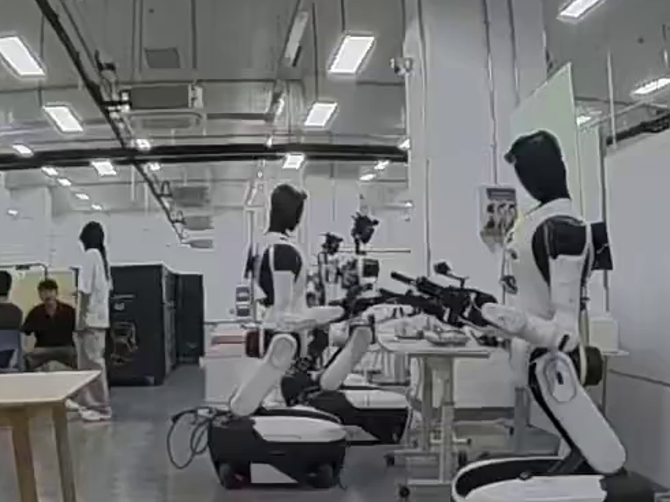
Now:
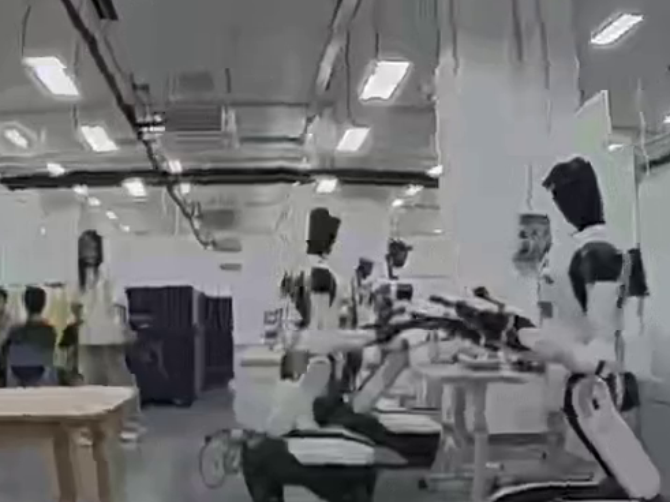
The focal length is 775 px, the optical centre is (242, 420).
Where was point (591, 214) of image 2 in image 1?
[555, 188]
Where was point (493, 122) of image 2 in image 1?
[461, 95]
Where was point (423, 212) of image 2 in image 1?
[393, 185]
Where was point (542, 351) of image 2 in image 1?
[505, 326]
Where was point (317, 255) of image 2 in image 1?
[280, 232]
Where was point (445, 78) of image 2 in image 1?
[412, 52]
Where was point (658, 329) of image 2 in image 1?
[623, 302]
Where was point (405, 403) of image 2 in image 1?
[373, 378]
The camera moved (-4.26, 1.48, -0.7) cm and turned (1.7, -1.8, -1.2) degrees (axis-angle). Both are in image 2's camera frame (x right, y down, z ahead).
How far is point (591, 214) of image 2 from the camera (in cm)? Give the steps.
Same point in image 1: (555, 188)
Lens distortion: too large to triangulate
Estimated depth ≈ 251.1 cm
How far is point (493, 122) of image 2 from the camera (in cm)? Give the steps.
Same point in image 1: (461, 95)
Lens distortion: too large to triangulate
Estimated depth ≈ 569.4 cm
